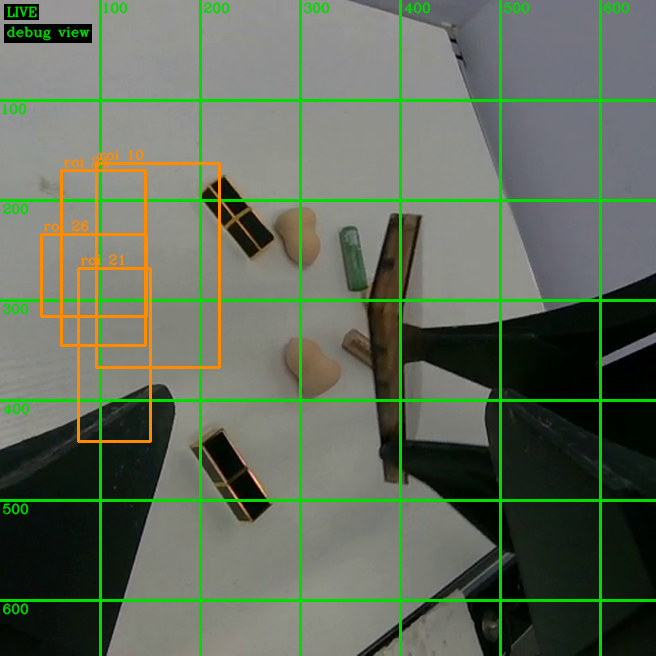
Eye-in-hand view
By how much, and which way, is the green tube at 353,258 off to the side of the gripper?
About 0.8 cm right, I think.
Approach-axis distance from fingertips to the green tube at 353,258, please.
Around 33.2 cm to go.
